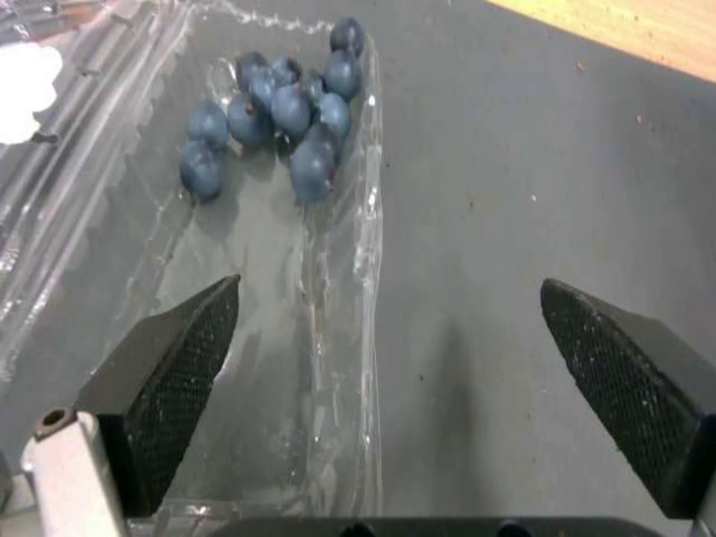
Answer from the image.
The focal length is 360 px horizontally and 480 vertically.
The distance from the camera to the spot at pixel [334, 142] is 16.4 cm.
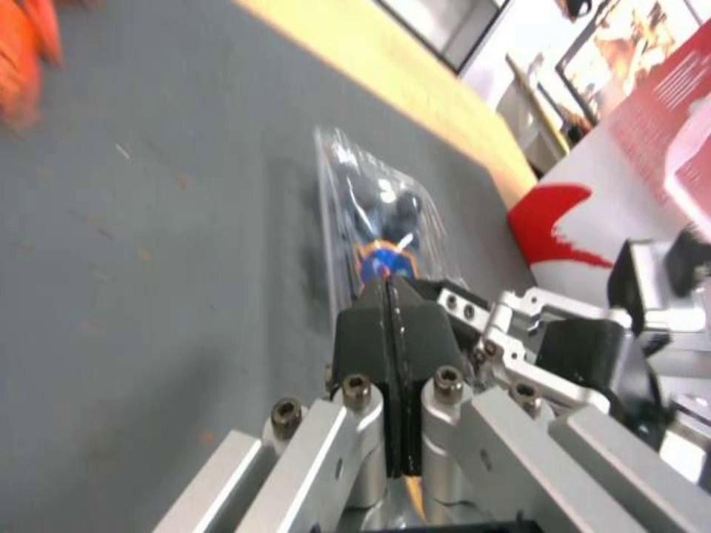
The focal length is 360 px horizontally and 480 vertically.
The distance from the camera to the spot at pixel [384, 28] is 55.1 cm.
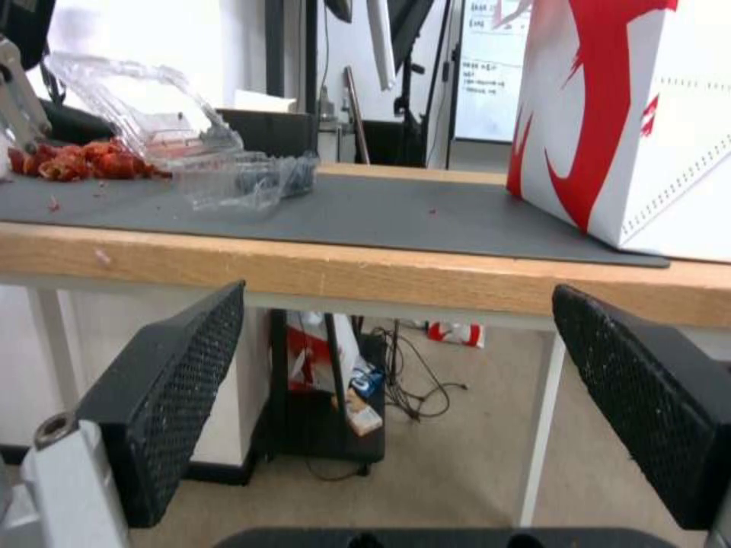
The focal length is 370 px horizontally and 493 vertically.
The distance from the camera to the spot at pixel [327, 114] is 193.1 cm.
